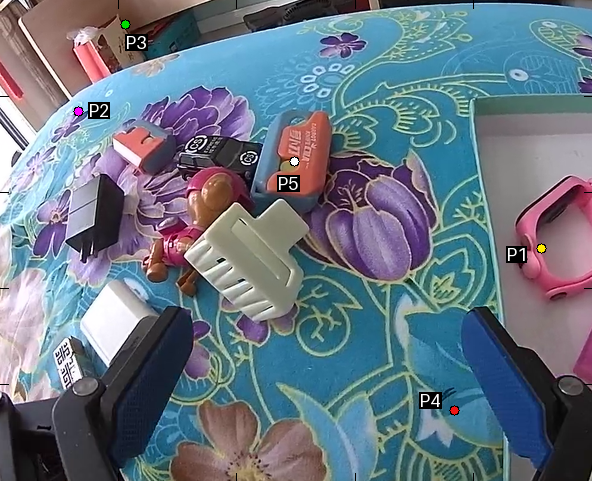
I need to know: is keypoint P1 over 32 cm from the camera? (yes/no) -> No.
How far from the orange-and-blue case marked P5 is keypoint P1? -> 14.5 cm.
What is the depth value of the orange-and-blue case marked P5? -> 21.1 cm.
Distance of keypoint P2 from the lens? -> 42.1 cm.
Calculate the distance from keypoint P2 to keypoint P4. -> 53.2 cm.
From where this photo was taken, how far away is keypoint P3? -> 134.6 cm.
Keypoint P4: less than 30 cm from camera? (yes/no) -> Yes.
